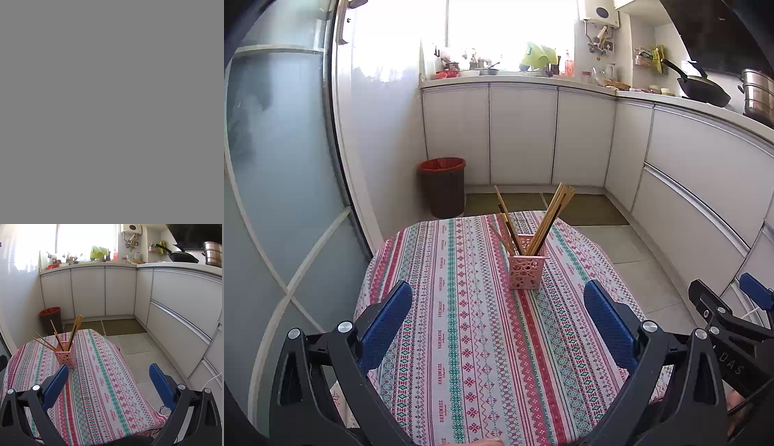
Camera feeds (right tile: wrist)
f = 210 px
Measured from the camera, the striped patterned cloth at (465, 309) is 16.0 in away.
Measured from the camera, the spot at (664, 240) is 30.4 in away.
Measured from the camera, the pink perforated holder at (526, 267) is 16.3 in away.
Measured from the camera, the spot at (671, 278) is 28.2 in away.
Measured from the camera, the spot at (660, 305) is 25.1 in away.
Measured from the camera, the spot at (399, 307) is 3.6 in away.
